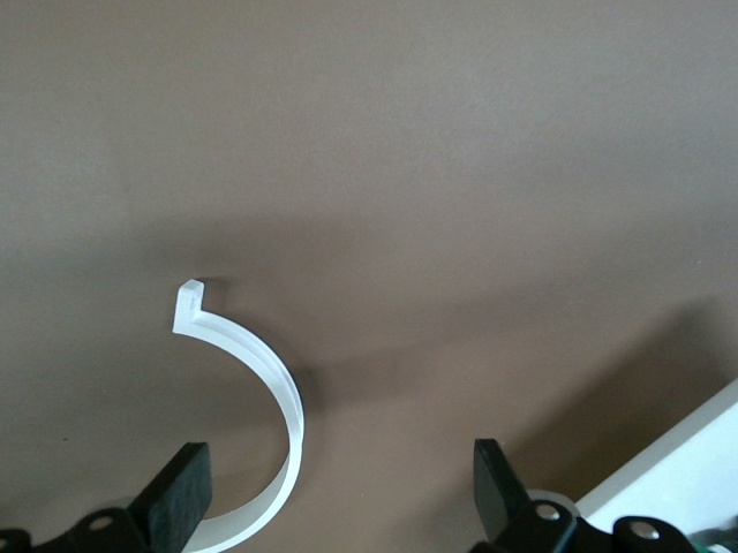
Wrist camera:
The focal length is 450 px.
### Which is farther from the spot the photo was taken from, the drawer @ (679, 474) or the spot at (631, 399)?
The spot at (631, 399)

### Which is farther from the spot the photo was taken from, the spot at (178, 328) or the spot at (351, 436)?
The spot at (351, 436)

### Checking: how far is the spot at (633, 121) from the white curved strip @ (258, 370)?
Approx. 10.3in

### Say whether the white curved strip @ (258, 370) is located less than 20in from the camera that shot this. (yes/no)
Yes

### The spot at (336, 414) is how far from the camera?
Approx. 11.2in

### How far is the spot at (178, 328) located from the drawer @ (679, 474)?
Approx. 10.9in

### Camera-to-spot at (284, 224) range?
Approx. 10.0in

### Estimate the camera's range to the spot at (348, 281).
Approx. 10.5in

